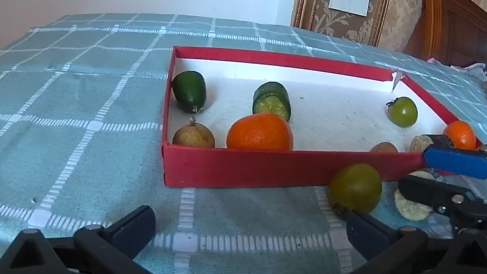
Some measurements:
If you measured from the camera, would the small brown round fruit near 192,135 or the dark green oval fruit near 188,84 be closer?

The small brown round fruit is nearer.

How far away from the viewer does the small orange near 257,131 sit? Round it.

Roughly 7 in from the viewpoint.

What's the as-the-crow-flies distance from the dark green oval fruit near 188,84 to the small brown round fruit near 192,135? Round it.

Somewhere around 3 in.

